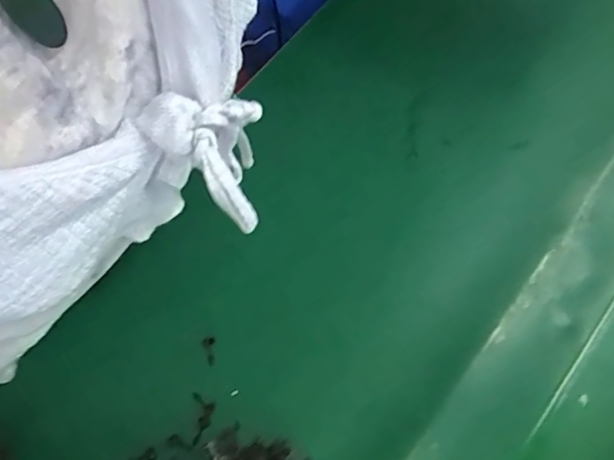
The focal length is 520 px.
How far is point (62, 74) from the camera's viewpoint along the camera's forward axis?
0.189 meters

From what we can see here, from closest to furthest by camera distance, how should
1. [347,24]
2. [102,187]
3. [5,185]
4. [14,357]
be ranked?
[5,185] < [102,187] < [14,357] < [347,24]

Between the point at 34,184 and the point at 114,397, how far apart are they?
0.200 meters

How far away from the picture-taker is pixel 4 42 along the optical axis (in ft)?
0.568

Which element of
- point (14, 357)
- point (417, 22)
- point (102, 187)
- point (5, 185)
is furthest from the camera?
point (417, 22)

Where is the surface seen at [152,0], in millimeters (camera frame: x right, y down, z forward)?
(-65, -96, 213)

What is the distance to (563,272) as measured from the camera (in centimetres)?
34.1

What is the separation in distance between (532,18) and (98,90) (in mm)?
361

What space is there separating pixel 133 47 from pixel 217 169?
0.060 meters

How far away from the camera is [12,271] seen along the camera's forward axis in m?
0.195

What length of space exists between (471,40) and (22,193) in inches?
14.86

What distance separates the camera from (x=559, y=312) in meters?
0.334

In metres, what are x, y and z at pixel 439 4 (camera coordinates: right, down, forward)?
(0.114, -0.196, 0.449)

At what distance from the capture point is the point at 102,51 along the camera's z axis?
20.2 centimetres

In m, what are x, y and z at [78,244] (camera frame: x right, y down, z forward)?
(-0.096, 0.006, 0.215)

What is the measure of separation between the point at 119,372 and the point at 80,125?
0.660 feet

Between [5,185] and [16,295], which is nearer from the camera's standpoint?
[5,185]

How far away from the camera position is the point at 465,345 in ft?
1.134

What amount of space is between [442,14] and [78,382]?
409 mm

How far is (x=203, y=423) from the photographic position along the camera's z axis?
32.0cm

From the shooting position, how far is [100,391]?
1.109ft

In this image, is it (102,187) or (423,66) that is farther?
(423,66)

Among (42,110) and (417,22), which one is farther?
(417,22)
